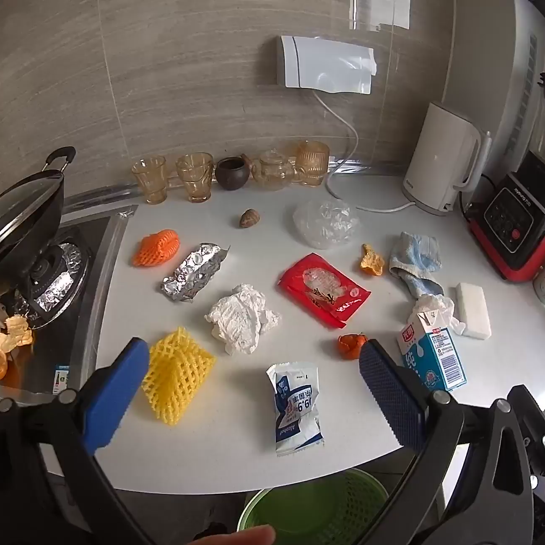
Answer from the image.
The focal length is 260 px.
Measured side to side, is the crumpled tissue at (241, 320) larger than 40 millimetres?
Yes.
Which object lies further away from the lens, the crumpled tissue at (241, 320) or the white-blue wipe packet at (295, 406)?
crumpled tissue
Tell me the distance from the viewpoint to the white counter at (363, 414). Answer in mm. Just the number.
251
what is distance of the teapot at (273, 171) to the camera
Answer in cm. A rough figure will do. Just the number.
51
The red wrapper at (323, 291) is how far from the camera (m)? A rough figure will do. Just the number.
0.36
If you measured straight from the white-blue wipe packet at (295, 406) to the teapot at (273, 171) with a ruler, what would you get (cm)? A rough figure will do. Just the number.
44
